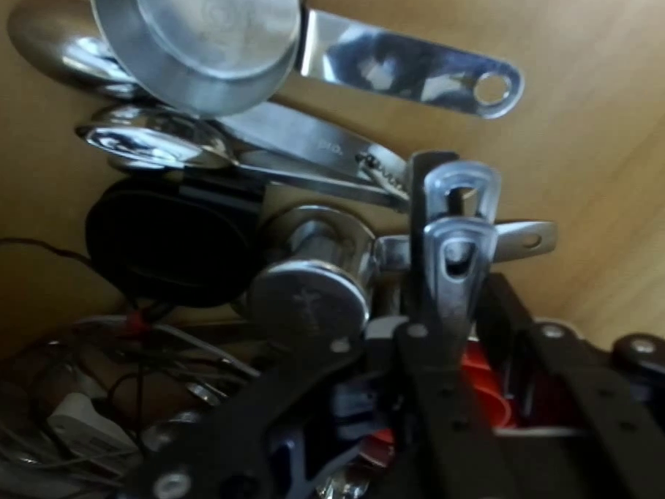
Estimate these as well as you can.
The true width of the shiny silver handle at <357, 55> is 1.6 cm.
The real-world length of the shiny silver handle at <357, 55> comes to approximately 6.1 cm.
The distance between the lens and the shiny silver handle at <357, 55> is 14.6 cm.
